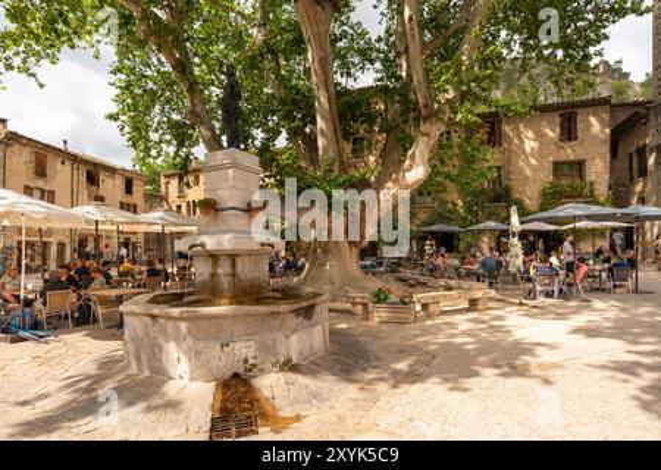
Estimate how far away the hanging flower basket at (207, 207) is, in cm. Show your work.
Opposite edges: (195, 204), (216, 204)
Physical span ~ 34.8 cm
Span in pixels = 216 - 195 = 21 px
Focal length ~ 390 px
Distance = focal length * physical span / span in pixels = 390 * 34.8 / 21 = 646.3 cm
